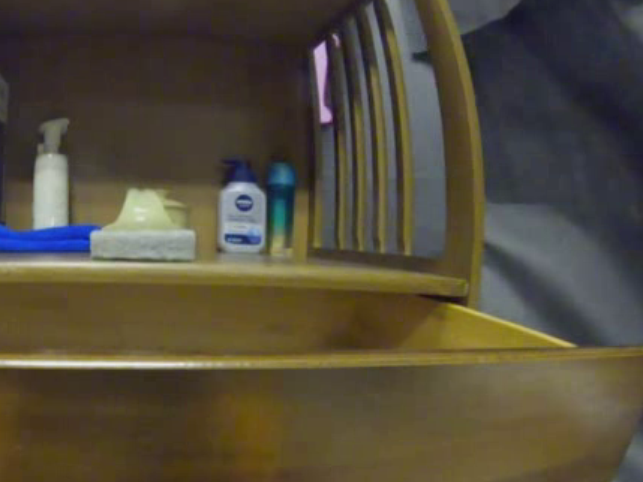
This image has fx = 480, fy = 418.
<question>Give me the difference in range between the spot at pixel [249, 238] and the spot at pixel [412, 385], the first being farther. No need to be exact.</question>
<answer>57 centimetres</answer>
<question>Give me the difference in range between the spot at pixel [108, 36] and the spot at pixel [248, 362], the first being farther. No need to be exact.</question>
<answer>54 centimetres</answer>
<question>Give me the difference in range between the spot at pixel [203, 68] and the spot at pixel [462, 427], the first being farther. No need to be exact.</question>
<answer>59 centimetres</answer>
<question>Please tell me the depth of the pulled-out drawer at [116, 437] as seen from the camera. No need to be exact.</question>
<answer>11 centimetres</answer>
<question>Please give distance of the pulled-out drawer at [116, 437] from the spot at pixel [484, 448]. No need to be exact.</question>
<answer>14 centimetres</answer>
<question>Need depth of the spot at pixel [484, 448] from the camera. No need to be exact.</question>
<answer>17 centimetres</answer>
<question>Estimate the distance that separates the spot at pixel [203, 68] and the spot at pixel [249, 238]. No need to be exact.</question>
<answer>34 centimetres</answer>
